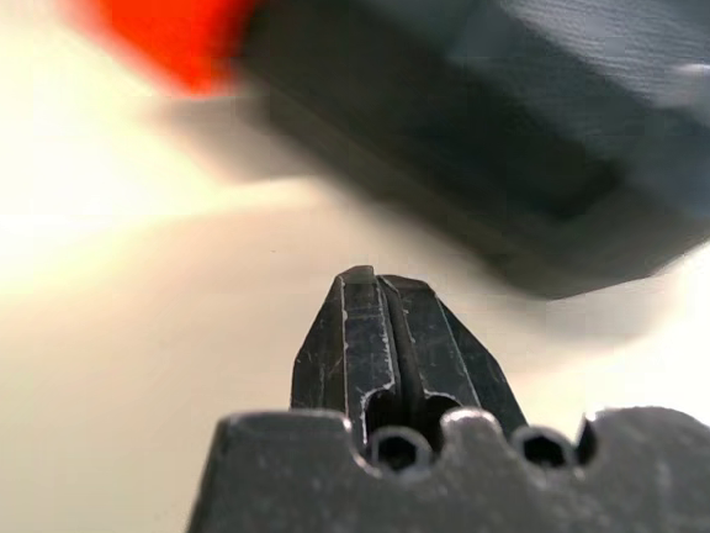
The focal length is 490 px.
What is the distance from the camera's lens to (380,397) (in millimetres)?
61

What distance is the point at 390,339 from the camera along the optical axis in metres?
0.069

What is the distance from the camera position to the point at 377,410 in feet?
0.203

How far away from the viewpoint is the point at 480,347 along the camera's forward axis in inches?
2.92

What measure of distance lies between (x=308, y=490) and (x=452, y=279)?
10.2cm

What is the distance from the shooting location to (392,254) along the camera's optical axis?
0.137m

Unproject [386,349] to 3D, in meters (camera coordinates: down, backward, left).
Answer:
(0.011, -0.067, -0.004)

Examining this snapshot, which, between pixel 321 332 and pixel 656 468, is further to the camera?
pixel 321 332

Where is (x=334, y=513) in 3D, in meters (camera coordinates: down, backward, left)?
(0.021, -0.041, 0.002)

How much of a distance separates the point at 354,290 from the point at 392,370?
1.8 cm

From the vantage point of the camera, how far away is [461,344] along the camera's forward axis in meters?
0.073

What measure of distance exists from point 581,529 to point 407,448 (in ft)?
0.063

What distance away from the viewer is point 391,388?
0.202 feet

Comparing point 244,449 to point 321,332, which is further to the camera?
point 321,332

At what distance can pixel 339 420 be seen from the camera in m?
0.049

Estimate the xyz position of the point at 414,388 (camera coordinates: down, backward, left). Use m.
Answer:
(0.016, -0.064, -0.008)

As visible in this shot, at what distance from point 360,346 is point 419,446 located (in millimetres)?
17

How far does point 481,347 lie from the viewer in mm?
74

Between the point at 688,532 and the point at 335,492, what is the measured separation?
30mm

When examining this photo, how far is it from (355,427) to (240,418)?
15mm
